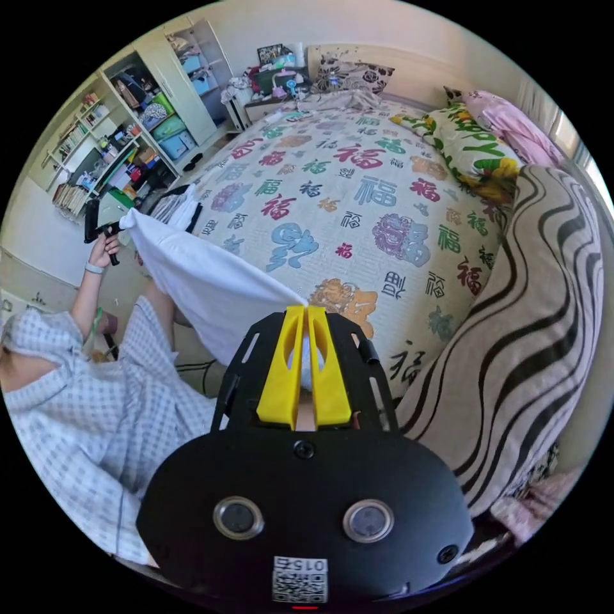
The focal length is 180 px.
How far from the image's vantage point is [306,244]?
53.5cm

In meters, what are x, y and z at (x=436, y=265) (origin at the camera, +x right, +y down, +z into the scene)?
(0.406, -0.145, 0.472)

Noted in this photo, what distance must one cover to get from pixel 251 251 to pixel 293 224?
168mm

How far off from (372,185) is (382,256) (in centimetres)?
32.2

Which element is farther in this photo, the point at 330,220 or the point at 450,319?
the point at 330,220

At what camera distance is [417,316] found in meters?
0.449

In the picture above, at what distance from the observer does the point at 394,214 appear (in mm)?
519

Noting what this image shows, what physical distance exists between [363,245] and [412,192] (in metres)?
0.350

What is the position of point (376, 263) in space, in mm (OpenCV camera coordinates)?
(199, -138, 492)

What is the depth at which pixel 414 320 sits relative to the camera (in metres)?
0.448

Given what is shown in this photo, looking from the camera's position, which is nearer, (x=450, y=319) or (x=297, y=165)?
(x=450, y=319)

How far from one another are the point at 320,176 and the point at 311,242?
0.323 meters

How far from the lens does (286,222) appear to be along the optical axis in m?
0.564

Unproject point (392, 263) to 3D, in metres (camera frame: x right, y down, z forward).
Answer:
(0.248, -0.140, 0.485)

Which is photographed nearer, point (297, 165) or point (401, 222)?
point (401, 222)

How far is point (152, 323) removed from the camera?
49.0 centimetres

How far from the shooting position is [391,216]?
519mm

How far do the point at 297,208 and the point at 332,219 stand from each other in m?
0.138

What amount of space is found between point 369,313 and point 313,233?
0.997ft

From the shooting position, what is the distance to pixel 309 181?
594 mm
